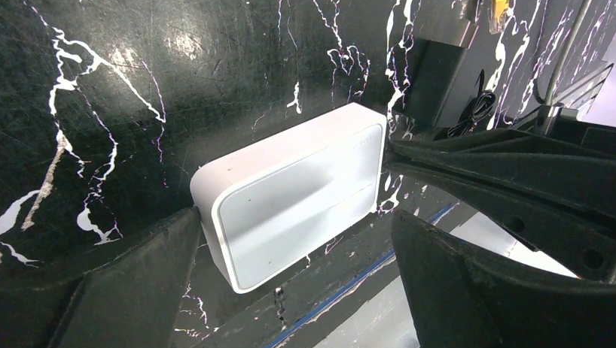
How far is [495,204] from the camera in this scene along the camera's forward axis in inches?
6.55

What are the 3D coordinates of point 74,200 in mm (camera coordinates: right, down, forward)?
(-83, 9, 112)

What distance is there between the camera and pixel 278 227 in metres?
0.15

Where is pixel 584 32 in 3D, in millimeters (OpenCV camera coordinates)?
(334, -171, 399)

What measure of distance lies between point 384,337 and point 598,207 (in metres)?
0.40

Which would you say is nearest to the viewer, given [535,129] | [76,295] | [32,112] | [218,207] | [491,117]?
[76,295]

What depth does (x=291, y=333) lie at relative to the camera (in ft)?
0.88

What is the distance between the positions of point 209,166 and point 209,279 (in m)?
0.07

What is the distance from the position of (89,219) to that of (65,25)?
0.222 feet

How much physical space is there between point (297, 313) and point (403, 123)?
171mm

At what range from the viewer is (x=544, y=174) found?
0.490 ft

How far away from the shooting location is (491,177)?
16.6cm

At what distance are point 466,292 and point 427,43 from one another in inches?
6.59

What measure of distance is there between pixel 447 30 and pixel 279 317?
0.24 m

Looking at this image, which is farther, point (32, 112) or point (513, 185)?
point (513, 185)

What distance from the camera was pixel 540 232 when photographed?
0.15m

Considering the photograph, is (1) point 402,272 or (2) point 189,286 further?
(2) point 189,286

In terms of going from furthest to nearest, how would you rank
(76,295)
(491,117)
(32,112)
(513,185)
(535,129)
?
(491,117), (535,129), (513,185), (32,112), (76,295)

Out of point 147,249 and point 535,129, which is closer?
point 147,249

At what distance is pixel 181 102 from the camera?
121mm

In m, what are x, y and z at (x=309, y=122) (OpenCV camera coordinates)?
(0.001, -0.026, 0.164)

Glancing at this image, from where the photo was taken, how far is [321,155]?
0.15 m

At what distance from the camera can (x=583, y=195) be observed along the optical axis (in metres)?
0.14
